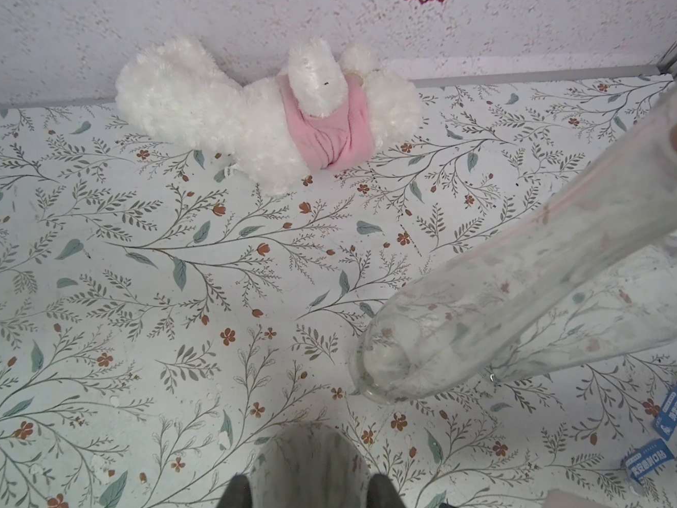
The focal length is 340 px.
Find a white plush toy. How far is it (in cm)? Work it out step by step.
Position in the image: (312, 118)
Opposite edges: (122, 114), (420, 118)
Apparent span = sqrt((420 - 122)^2 + (118 - 114)^2) = 298 px
Real span ≈ 30.0 cm
Distance = focal length * real span / apparent span = 340 * 30.0 / 298 = 34.2 cm
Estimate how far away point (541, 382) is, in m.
0.366
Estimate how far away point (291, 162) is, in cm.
36.8
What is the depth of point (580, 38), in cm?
52.7
